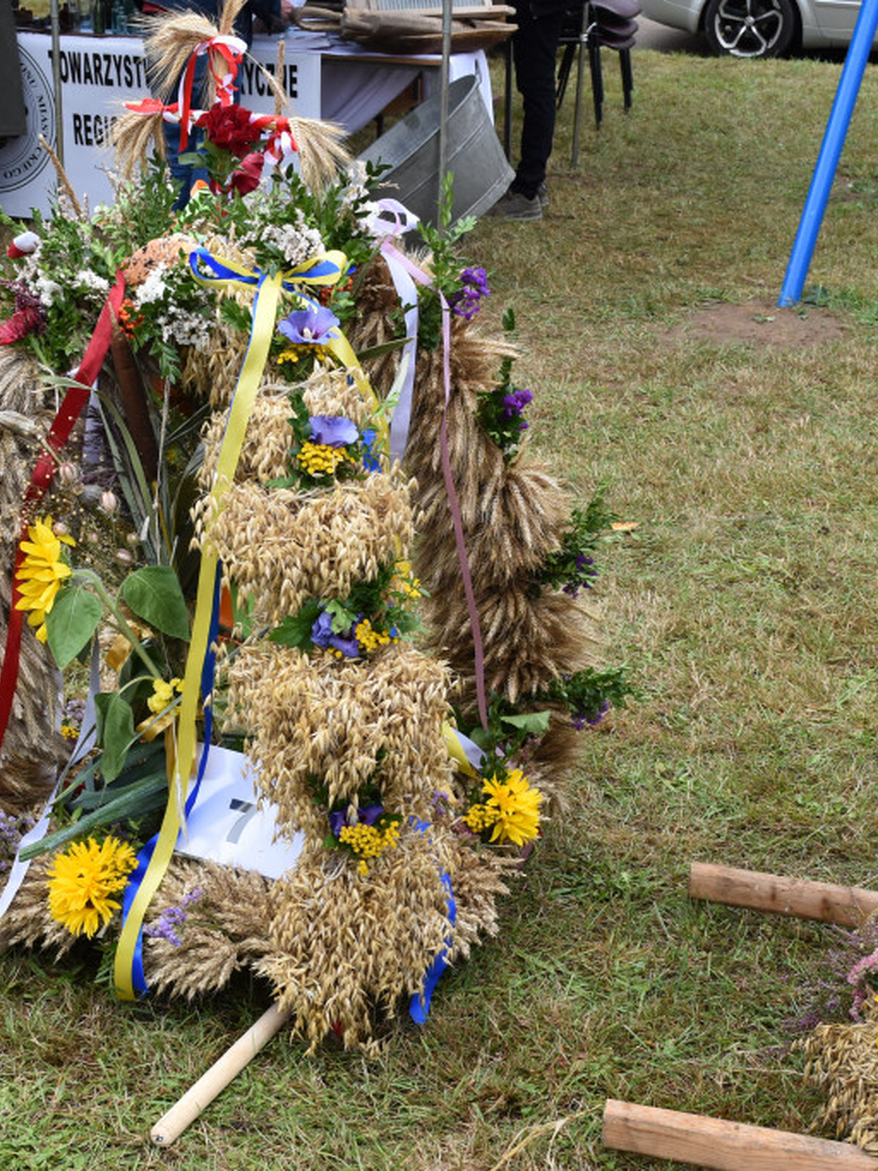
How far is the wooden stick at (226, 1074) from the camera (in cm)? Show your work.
Edges: (285, 1007), (154, 1143)
Physical size ≈ 31.1 cm
Size in pixels = √((285 − 154)² + (1143 − 1007)²) = 189 px
Focal length ≈ 1420 px
Distance = focal length × physical size ÷ size in pixels = 1420 × 31.1 ÷ 189 = 233.7 cm
